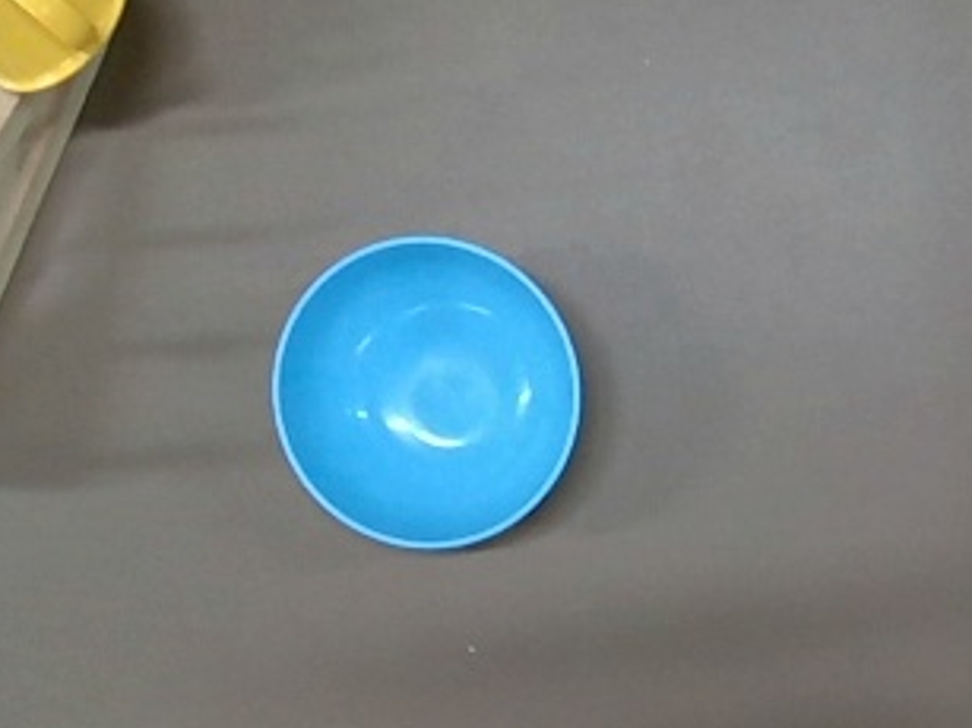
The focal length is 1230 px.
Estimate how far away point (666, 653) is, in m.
0.589
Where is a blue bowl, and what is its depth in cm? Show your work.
Location: (429, 368)
Edges: (427, 238), (427, 546)
Size in the image = 546 - 238 = 308 px
Real size ≈ 13.6 cm
Distance from the camera = focal length · real size / size in the image = 1230 · 13.6 / 308 = 54.3 cm
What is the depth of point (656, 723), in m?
0.594
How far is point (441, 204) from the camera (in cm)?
56.9
